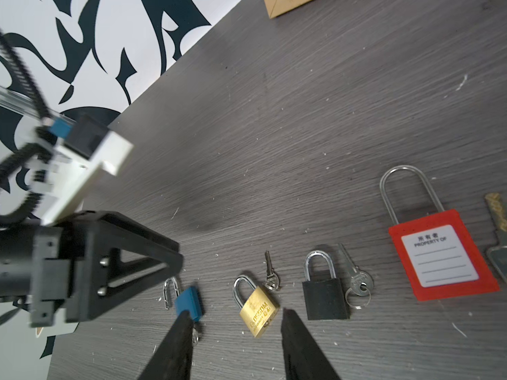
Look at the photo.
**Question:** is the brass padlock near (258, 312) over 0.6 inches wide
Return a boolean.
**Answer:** True

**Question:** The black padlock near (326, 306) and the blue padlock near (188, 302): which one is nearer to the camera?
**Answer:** The black padlock.

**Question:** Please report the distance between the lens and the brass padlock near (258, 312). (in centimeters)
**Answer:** 21.6 centimeters.

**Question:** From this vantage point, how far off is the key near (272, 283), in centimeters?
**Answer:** 22.5 centimeters.

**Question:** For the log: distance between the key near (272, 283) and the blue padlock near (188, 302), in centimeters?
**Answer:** 11.0 centimeters.

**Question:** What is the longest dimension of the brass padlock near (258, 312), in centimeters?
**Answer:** 5.6 centimeters.

